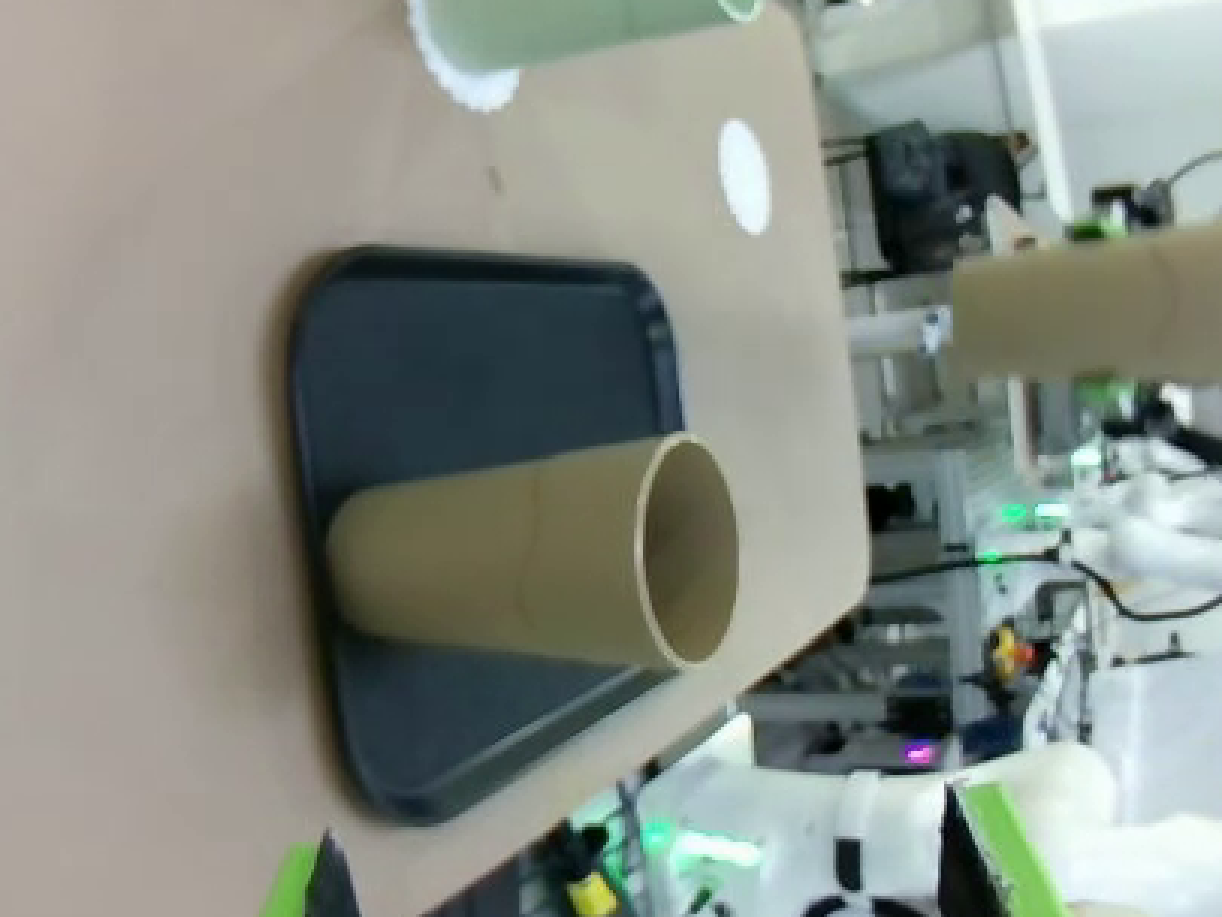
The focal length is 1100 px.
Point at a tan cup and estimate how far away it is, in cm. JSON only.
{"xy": [595, 556], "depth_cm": 36.5}
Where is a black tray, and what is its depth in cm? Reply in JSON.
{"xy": [432, 360], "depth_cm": 52.6}
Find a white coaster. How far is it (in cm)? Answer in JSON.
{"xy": [743, 158], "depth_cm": 89.1}
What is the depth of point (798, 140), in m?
1.012
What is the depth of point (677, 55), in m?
0.804
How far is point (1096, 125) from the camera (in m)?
4.296
